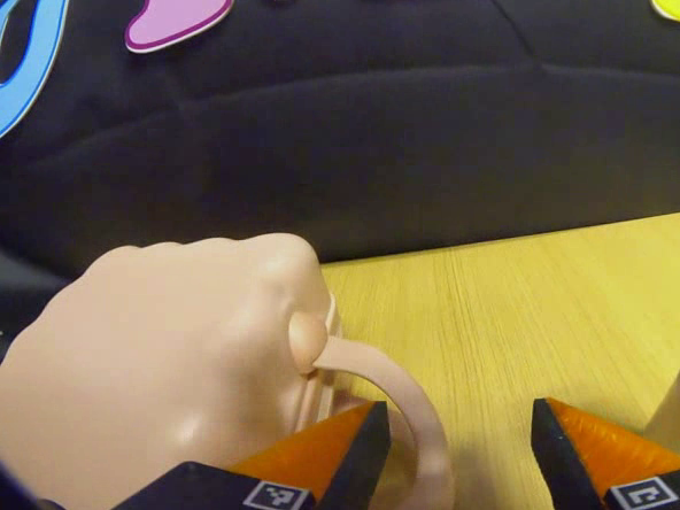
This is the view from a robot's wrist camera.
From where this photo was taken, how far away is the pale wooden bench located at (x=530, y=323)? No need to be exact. Looks like 267 mm.
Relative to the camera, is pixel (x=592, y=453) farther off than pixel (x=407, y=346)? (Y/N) N.
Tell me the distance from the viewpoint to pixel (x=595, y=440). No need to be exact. Around 83 mm.
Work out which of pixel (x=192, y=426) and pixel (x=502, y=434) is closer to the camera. Closer: pixel (x=192, y=426)
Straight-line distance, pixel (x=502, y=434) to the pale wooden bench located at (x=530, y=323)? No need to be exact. approx 118 mm
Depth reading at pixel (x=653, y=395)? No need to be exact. Around 163 mm.
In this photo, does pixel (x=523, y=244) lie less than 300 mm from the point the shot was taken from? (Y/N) N.
